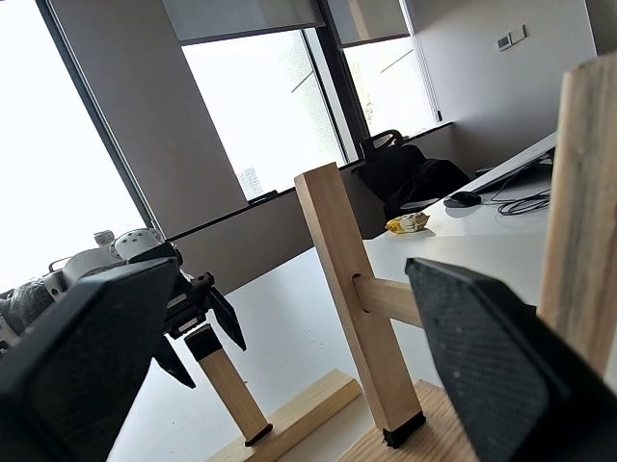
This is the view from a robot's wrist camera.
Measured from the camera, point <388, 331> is 23.2 centimetres away.
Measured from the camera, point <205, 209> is 149.2 centimetres away.
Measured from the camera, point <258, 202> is 159.9 centimetres away.
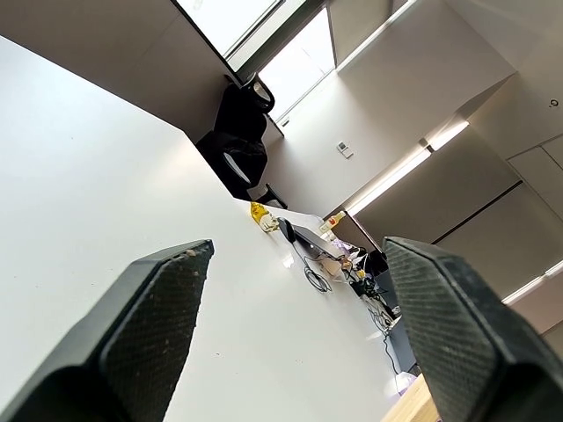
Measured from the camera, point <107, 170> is 35.3 centimetres away.
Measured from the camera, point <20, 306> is 17.6 centimetres away.
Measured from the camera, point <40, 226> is 22.7 centimetres away.
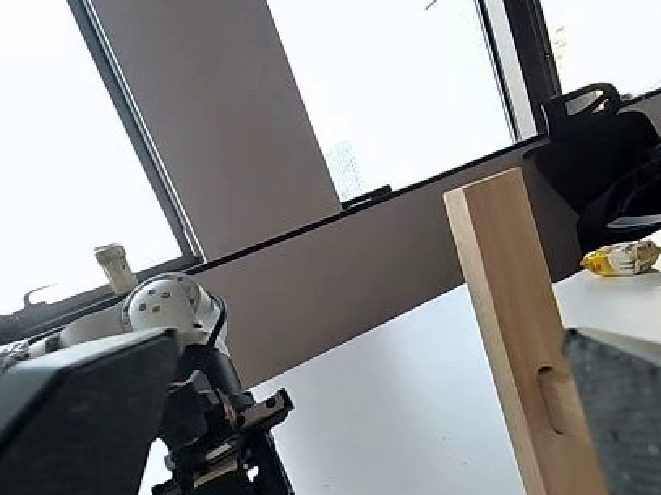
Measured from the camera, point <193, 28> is 151.9 centimetres away.
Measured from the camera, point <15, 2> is 150.1 centimetres away.
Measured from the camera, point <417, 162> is 186.8 centimetres away.
